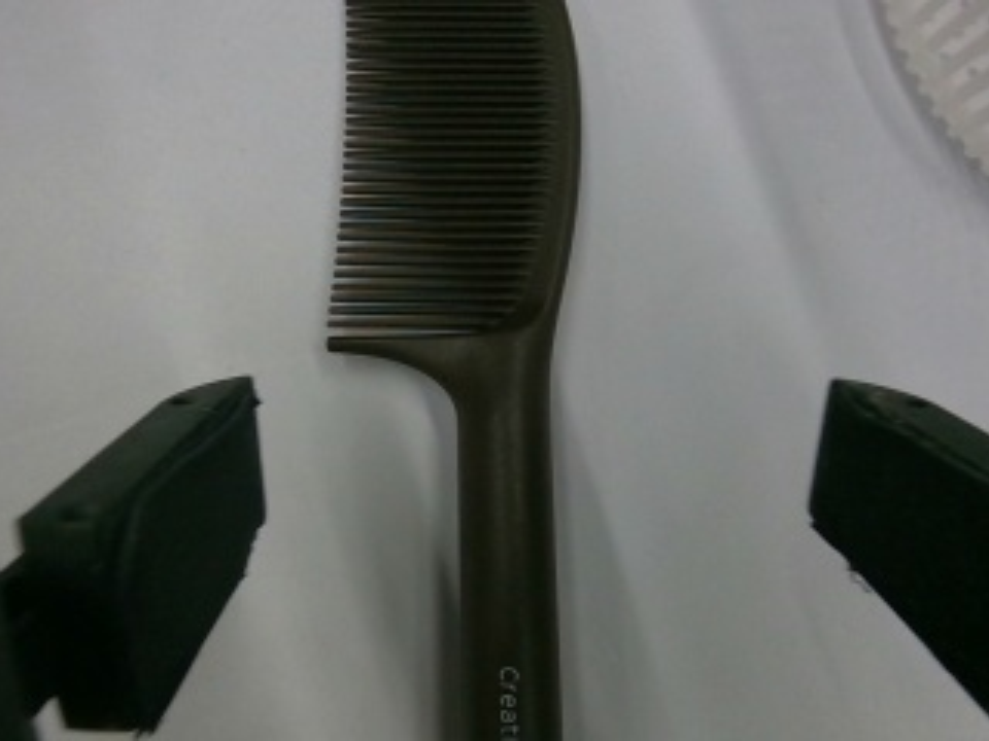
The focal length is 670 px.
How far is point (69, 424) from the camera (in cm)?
13.5
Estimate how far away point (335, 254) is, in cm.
14.4
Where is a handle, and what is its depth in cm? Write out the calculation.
Pixel: (508, 507)
Endpoints: (460, 558), (553, 556)
Size in the image = sqrt((553 - 460)^2 + (558 - 556)^2) = 93 px
True size ≈ 1.8 cm
Distance from the camera = focal length * true size / size in the image = 670 * 1.8 / 93 = 13.0 cm
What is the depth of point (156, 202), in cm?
14.3
